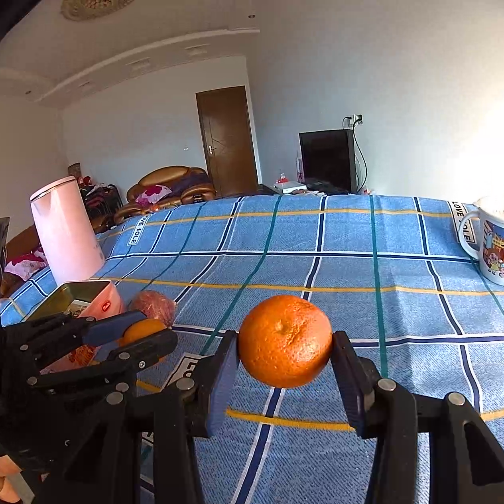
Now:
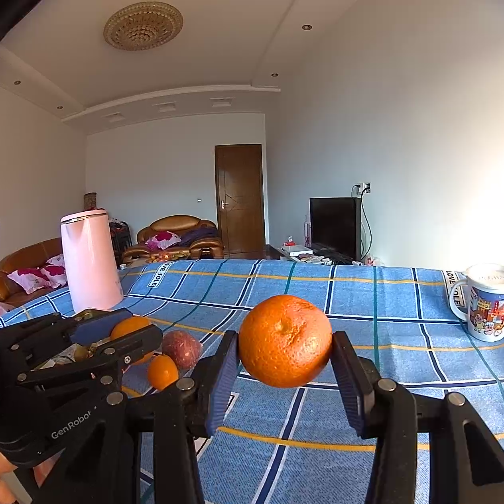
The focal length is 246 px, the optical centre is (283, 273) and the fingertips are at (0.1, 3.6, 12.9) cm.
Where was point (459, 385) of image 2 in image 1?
[477, 340]
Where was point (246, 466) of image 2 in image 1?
[226, 453]
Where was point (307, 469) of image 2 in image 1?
[296, 455]
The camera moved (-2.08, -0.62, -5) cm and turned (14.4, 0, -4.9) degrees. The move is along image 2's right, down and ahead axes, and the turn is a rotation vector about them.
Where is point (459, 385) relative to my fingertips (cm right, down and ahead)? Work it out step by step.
Same point in image 1: (477, 340)
Lens distortion: too large to triangulate
Estimated depth ~ 19.5 cm
Right of the camera ~ 19.2 cm
Down from the camera ~ 12.2 cm
Offset = (right, down, depth) - fingertips = (19.2, 12.2, 19.5) - (0.1, 3.6, 12.9) = (19.1, 8.6, 6.6) cm
Between the fingers? no
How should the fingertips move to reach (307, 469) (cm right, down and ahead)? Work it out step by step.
Same point in image 1: (296, 455)
Lens distortion: too large to triangulate
Estimated depth ~ 14.0 cm
Right of the camera ~ 1.8 cm
Down from the camera ~ 14.7 cm
Offset = (right, down, depth) - fingertips = (1.8, 14.7, 14.0) - (0.1, 3.6, 12.9) = (1.7, 11.1, 1.1) cm
Between the fingers? no
